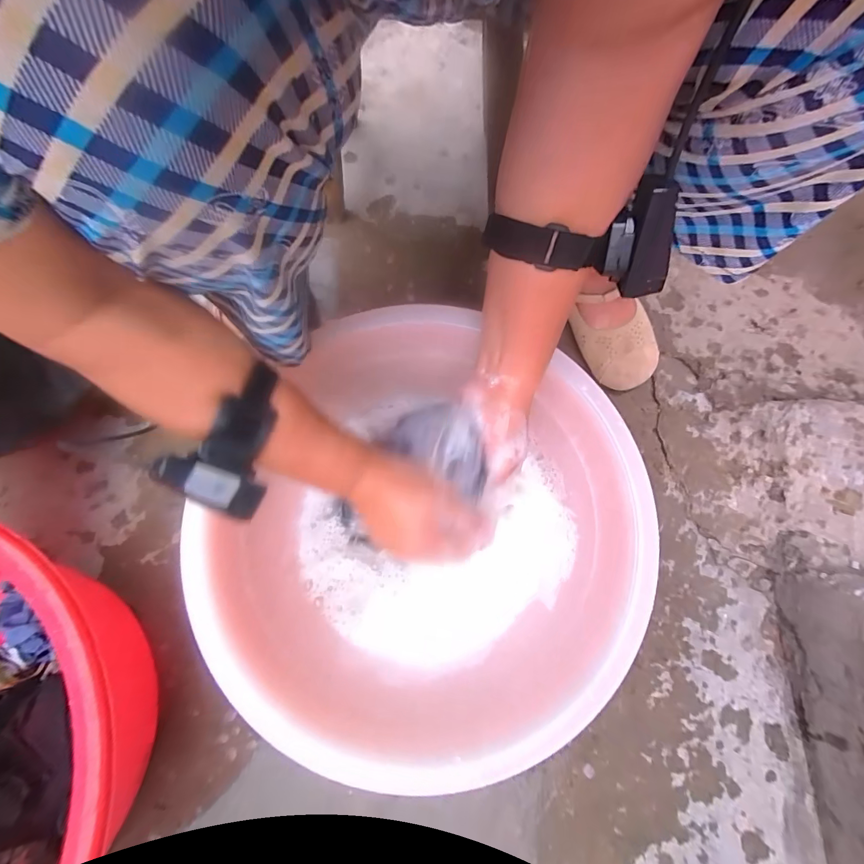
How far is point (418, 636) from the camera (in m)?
0.321
